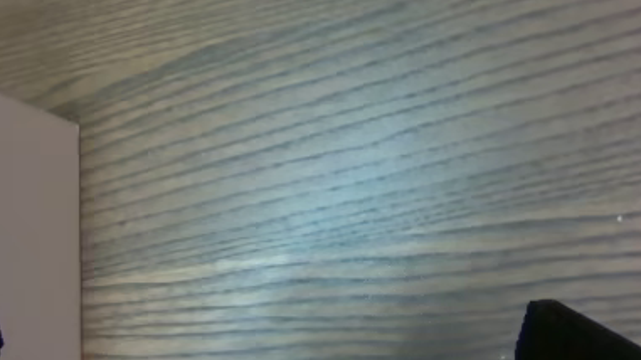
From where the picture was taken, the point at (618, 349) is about 0.080m away.
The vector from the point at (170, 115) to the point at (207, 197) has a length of 0.052m.
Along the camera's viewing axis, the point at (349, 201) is 0.283m out.
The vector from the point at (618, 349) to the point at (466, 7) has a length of 0.241m.
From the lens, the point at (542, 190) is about 0.274m away.
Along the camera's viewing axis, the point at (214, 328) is 0.281m out.
